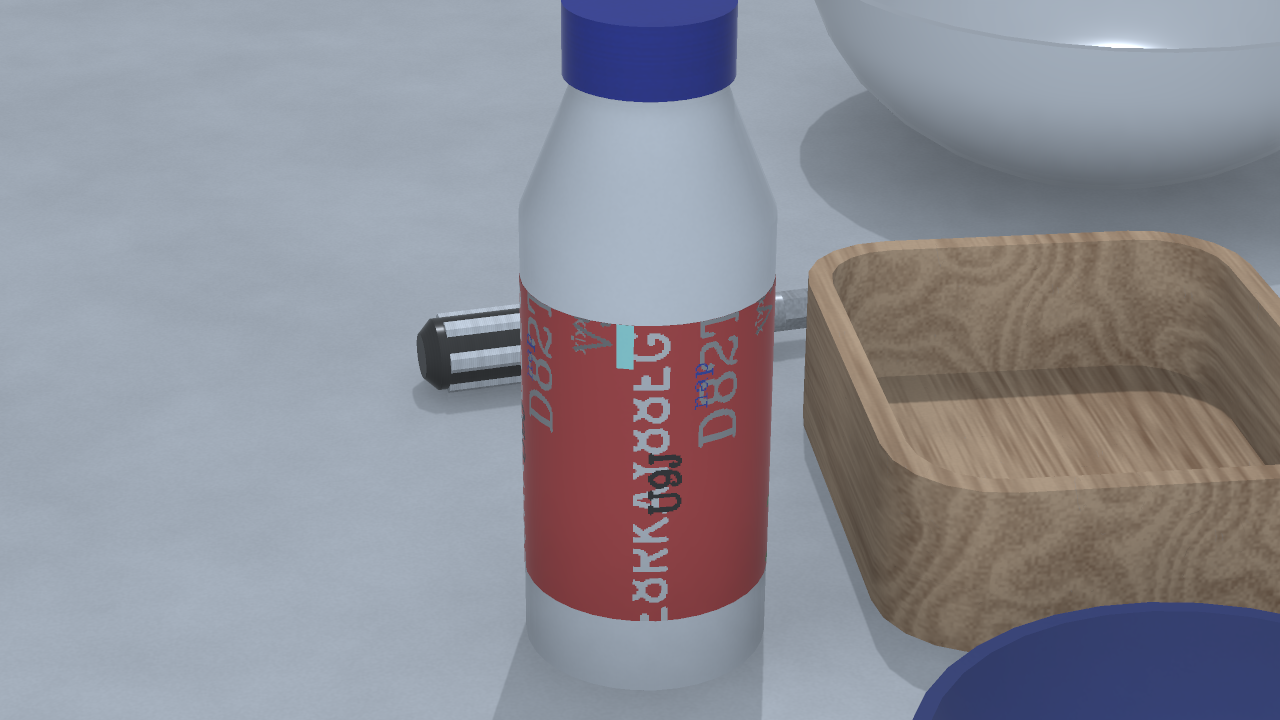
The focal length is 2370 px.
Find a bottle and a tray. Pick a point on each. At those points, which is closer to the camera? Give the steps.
Bottle: pixel (646, 353), depth ~ 40.5 cm
Tray: pixel (1047, 403), depth ~ 53.3 cm
Depths: 40.5 < 53.3
Answer: bottle
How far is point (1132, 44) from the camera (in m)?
0.73
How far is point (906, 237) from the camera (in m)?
0.62
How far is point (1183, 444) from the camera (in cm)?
51.6
